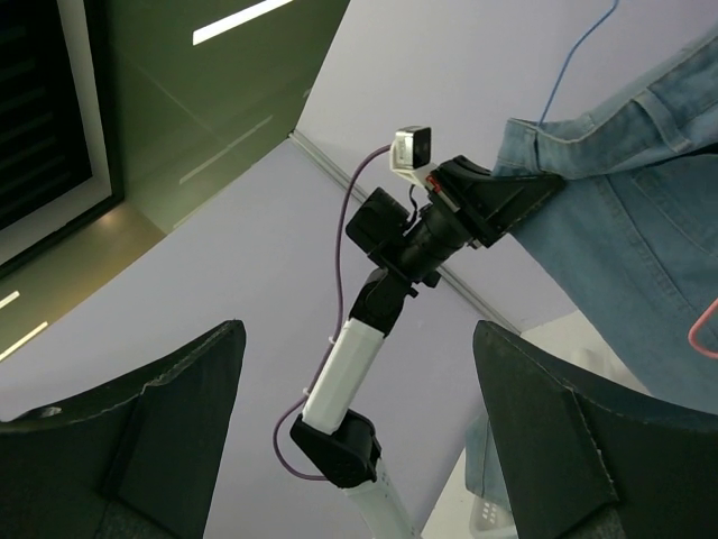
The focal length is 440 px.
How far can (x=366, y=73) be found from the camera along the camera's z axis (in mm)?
1044

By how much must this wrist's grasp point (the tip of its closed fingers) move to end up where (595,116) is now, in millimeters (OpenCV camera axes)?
(199, -154, 221)

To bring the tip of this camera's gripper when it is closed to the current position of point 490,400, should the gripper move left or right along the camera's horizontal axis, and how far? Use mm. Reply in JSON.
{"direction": "right", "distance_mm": 40}

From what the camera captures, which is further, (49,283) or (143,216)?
(143,216)

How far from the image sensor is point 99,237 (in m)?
2.483

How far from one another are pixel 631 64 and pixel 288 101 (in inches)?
57.77

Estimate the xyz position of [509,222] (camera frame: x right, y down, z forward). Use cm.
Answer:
(14.9, -5.2, 44.7)

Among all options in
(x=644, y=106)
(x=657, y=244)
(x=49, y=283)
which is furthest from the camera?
(x=49, y=283)

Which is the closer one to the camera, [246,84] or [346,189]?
[346,189]

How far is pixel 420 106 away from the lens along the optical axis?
1026 mm

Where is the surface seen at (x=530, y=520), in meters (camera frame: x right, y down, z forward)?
(0.039, 0.058, 0.103)

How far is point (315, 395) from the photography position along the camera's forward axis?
60.0 cm

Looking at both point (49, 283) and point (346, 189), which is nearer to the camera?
point (346, 189)

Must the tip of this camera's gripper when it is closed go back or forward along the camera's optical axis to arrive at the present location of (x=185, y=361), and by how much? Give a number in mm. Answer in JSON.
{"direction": "back", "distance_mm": 44}

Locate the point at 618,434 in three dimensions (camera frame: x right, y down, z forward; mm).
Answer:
(39, 25, 67)

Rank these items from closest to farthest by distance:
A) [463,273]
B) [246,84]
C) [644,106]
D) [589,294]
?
[644,106], [589,294], [463,273], [246,84]

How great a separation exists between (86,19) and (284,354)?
4.516 feet

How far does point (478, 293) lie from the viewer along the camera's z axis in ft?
4.434

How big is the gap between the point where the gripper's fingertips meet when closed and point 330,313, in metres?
1.024

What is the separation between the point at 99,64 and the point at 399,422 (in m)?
1.743

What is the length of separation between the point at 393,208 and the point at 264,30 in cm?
143.0

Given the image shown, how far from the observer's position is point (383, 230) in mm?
526

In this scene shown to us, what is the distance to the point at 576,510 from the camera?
8.1cm

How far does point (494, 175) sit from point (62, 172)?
241.8 centimetres

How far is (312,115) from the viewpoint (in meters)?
1.226

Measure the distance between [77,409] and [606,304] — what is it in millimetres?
484

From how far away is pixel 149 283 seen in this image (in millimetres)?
1017
